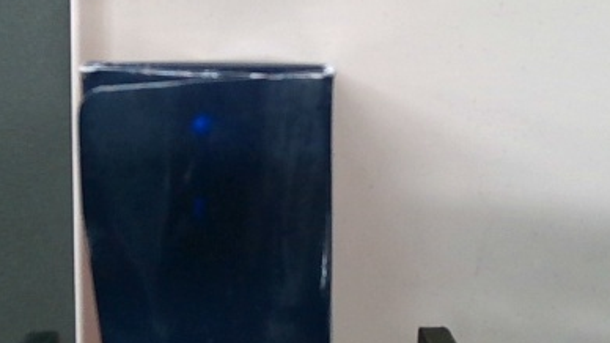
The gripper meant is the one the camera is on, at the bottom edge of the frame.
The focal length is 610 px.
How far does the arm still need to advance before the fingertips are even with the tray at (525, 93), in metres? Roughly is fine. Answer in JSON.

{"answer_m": 0.06}

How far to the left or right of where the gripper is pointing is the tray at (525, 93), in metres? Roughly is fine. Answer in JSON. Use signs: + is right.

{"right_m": 0.10}

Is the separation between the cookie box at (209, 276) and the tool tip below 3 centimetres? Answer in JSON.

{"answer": true}

